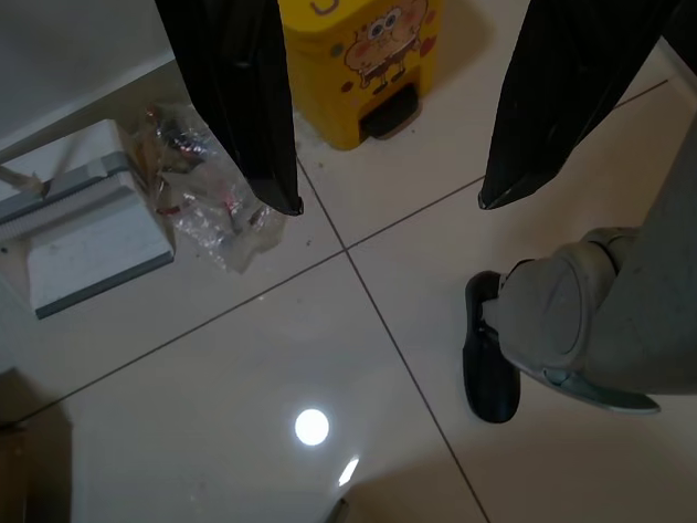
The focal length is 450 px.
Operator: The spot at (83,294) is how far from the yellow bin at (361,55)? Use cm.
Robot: 51.0 cm
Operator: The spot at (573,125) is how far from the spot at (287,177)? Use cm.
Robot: 5.4 cm
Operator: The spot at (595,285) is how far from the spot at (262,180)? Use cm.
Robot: 21.1 cm
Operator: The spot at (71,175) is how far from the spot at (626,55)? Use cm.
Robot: 64.7 cm
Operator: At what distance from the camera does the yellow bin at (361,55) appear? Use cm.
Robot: 48.6 cm
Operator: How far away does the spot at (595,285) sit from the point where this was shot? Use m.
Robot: 0.236 m
